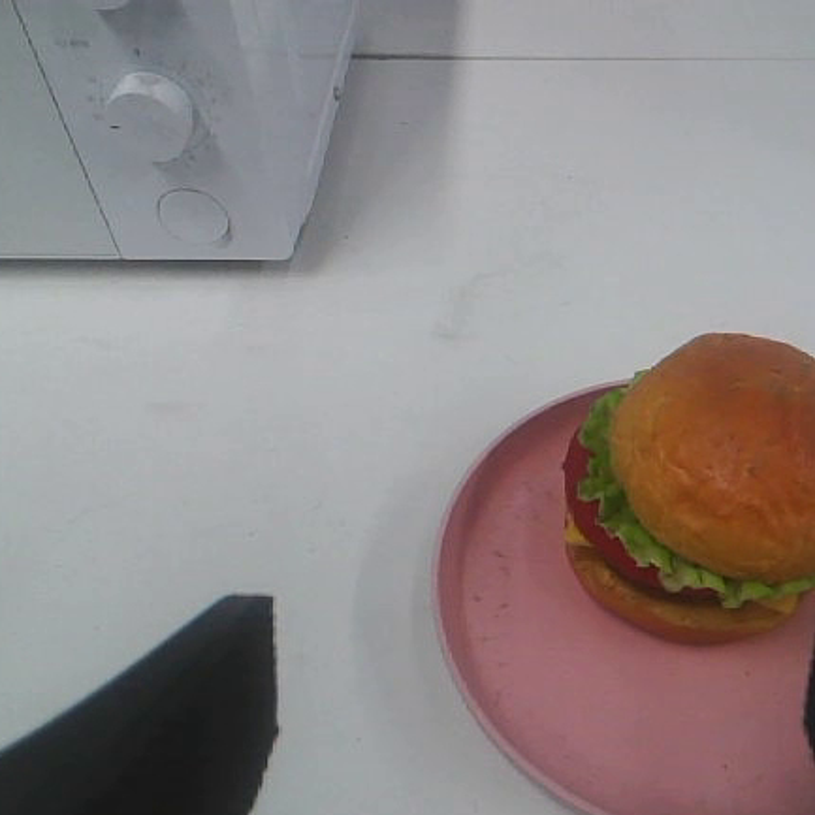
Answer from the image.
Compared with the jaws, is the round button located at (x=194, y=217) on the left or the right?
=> left
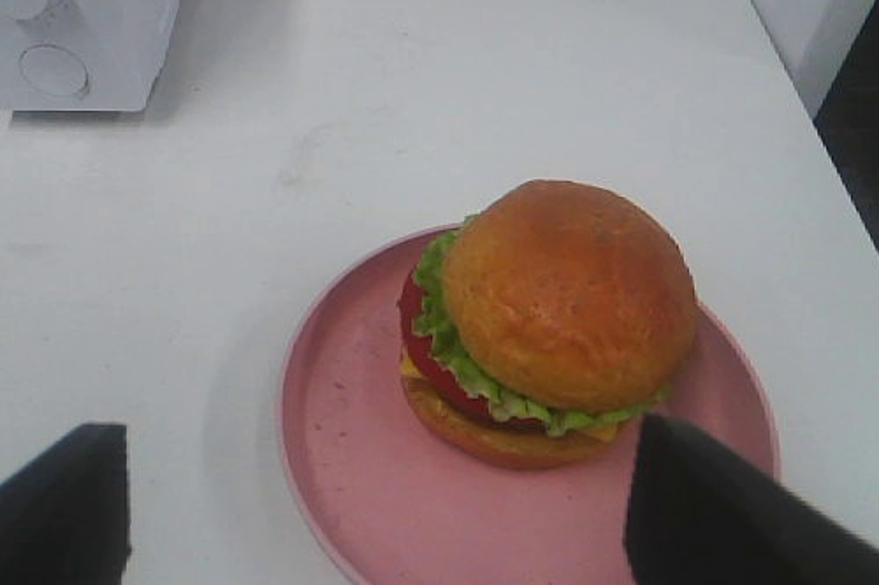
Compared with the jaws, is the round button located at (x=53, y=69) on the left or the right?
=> left
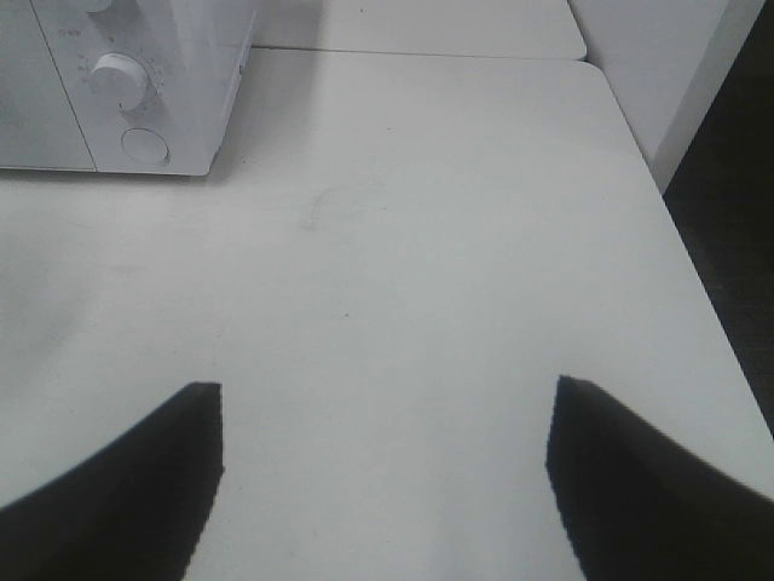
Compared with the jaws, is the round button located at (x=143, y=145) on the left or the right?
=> left
